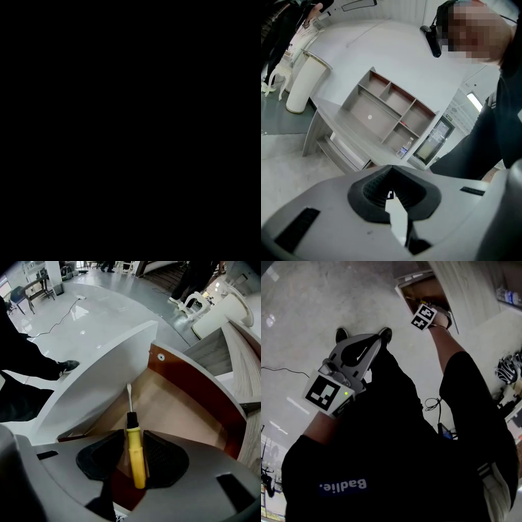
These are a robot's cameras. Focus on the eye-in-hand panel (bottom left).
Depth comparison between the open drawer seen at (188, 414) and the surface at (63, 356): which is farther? surface at (63, 356)
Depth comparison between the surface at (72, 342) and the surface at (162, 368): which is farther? surface at (72, 342)
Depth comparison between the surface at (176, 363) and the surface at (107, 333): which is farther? surface at (107, 333)
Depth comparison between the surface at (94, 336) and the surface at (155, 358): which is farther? surface at (94, 336)
